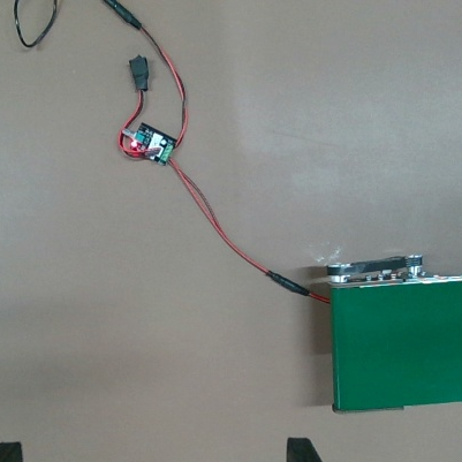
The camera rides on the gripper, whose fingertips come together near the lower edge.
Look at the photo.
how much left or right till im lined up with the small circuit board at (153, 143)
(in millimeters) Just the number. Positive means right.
-29
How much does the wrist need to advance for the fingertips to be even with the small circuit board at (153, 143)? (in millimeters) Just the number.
401
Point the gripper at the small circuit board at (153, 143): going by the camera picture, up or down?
up
